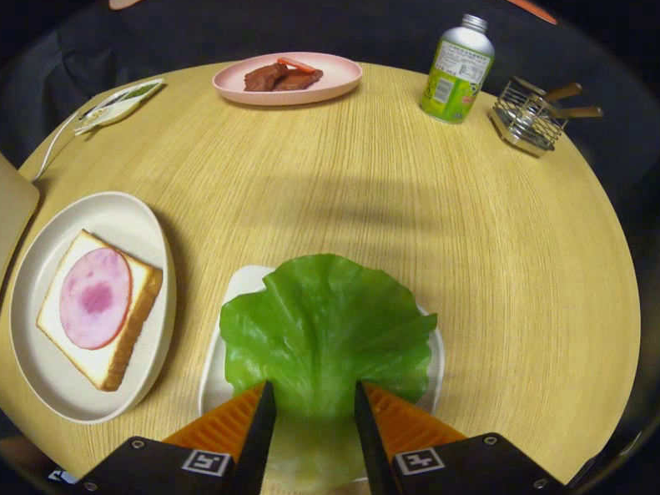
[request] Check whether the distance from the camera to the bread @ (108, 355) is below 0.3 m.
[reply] yep
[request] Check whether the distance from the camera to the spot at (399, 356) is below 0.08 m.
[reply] nope
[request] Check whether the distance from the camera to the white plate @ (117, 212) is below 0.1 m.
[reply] nope
